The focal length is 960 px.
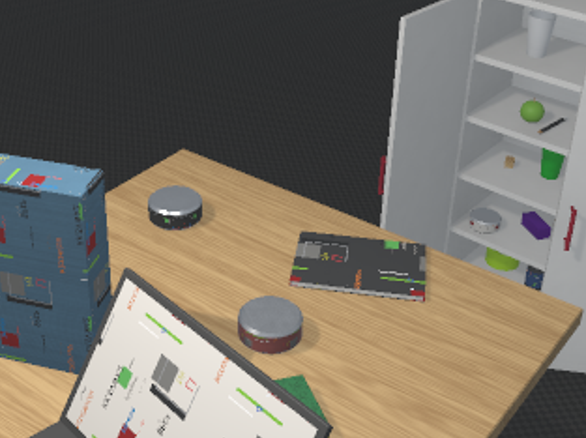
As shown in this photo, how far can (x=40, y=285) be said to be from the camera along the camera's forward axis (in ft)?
3.738

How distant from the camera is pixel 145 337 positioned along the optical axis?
105.7 cm

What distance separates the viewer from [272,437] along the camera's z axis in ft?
3.076

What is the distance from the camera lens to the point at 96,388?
1092mm

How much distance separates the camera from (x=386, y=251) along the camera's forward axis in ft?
4.734

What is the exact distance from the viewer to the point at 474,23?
2.366 m

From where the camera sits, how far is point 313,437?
91.0 centimetres

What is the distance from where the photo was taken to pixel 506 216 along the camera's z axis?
274.2cm
